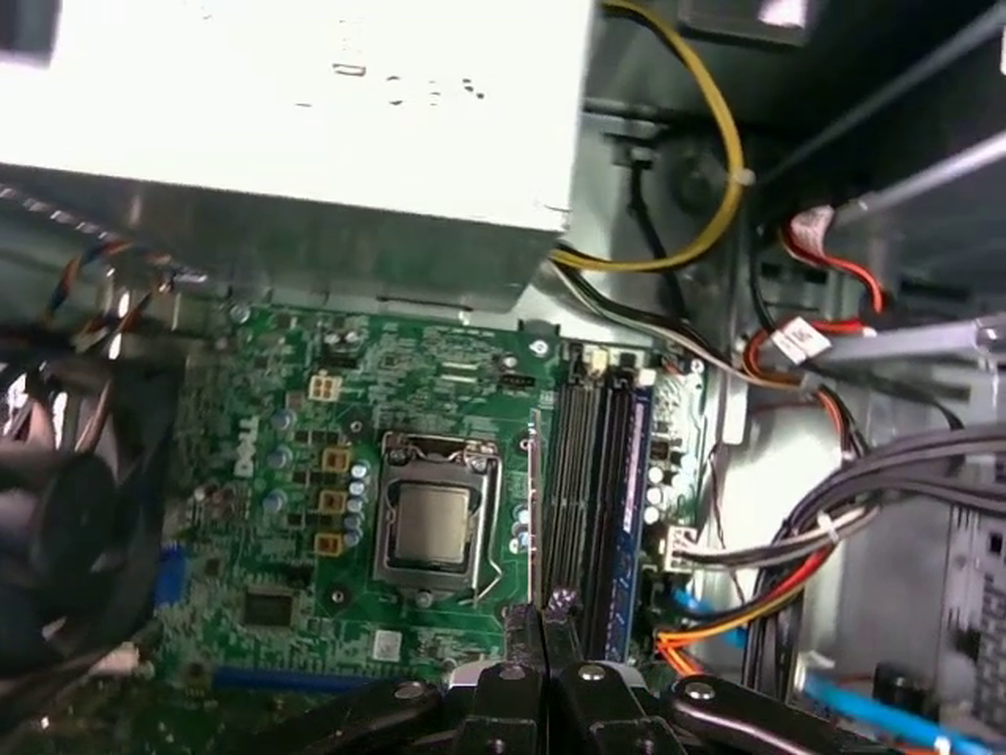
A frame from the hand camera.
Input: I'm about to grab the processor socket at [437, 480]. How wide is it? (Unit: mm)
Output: 47mm
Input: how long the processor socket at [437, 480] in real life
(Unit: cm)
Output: 6.7cm
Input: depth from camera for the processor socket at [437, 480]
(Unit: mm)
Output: 271mm
